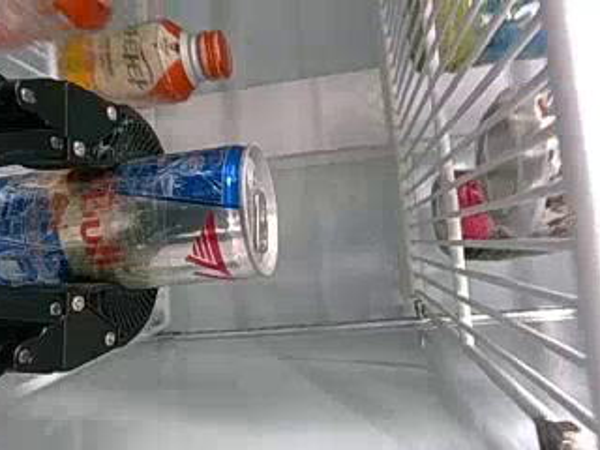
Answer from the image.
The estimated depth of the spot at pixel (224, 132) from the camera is 46.6 centimeters.
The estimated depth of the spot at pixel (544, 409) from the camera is 15.6 centimeters.
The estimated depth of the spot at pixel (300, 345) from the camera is 37.1 centimeters.
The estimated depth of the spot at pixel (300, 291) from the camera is 45.4 centimeters.
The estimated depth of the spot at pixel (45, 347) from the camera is 11.4 centimeters.
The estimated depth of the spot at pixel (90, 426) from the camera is 22.0 centimeters.
